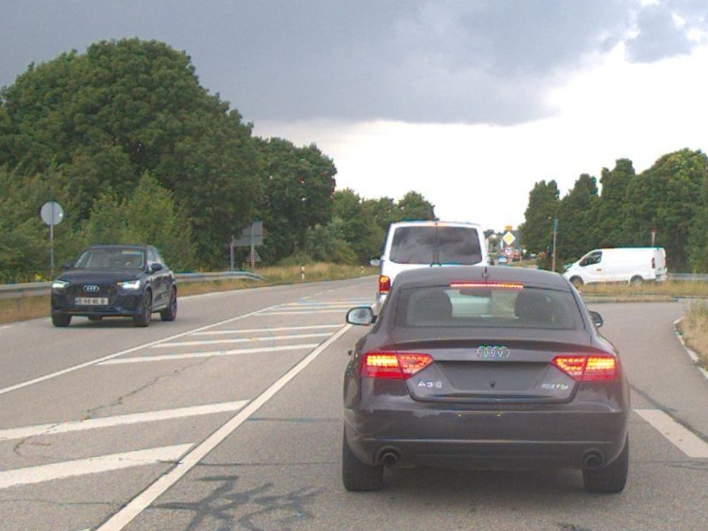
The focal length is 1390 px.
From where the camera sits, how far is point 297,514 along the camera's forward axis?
8.26m

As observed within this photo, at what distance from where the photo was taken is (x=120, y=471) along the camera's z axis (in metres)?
9.81

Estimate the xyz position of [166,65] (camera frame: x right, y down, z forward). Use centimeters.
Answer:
(-967, -990, 7366)

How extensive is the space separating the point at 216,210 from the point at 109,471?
201 feet

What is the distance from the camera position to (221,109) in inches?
2887

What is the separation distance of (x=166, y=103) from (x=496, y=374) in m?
65.1

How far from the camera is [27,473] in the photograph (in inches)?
381

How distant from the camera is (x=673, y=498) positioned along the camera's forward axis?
8666 mm

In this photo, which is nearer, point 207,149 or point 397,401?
point 397,401

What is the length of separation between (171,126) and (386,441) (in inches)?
2513

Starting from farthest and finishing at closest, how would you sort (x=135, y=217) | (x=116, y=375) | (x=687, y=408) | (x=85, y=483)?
(x=135, y=217)
(x=116, y=375)
(x=687, y=408)
(x=85, y=483)

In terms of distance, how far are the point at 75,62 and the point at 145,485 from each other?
7224cm

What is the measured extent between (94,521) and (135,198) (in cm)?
5161

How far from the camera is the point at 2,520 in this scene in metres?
8.09

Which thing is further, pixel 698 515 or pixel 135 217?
pixel 135 217

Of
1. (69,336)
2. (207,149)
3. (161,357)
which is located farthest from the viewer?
(207,149)

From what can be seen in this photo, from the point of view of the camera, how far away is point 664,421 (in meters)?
12.5

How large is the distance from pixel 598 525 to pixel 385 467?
1386 millimetres

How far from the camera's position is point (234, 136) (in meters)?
72.0

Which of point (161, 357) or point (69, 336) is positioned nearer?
point (161, 357)

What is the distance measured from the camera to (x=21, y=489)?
359 inches

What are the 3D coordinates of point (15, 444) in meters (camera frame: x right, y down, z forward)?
(-2.62, 1.32, 11.17)

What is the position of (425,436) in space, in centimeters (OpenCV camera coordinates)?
(42, 95, 809)
